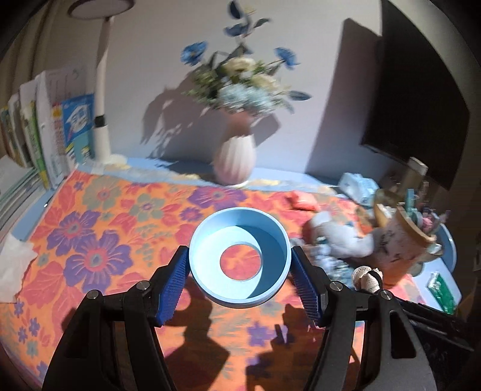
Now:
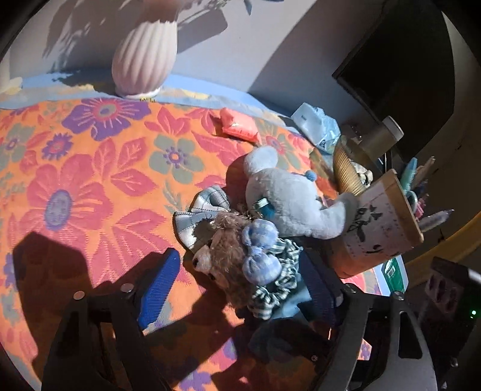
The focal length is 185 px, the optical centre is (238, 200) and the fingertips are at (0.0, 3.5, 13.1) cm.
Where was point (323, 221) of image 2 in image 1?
[358, 246]
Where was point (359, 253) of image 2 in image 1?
[388, 264]
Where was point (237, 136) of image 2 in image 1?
[303, 208]
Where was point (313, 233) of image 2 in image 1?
[352, 253]
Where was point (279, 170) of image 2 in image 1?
[331, 223]
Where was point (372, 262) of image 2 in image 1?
[399, 269]
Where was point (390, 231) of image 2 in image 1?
[402, 242]
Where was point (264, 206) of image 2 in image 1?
[321, 240]
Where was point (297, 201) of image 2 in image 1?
[339, 235]
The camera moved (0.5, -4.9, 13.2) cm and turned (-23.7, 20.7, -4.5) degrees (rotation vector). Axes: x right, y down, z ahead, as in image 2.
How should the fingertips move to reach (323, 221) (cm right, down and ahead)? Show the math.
Same point in image 1: (358, 246)
Lens distortion: too large to triangulate
Depth ≈ 15.3 cm
Right of the camera ≈ 7.6 cm
Down from the camera ≈ 1.8 cm
Offset = (right, down, depth) − fingertips = (7.6, 1.8, 15.3) − (0.0, 3.5, 13.1) = (7.6, -1.7, 2.2) cm
Between the fingers? no
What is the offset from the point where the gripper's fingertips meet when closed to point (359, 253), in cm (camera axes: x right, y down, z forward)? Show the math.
Same point in image 1: (388, 264)
Lens distortion: too large to triangulate
Depth ≈ 16.3 cm
Right of the camera ≈ 13.1 cm
Down from the camera ≈ 5.7 cm
Offset = (right, down, depth) − fingertips = (13.1, 5.7, 16.3) − (0.0, 3.5, 13.1) = (13.1, 2.2, 3.2) cm
Between the fingers? no
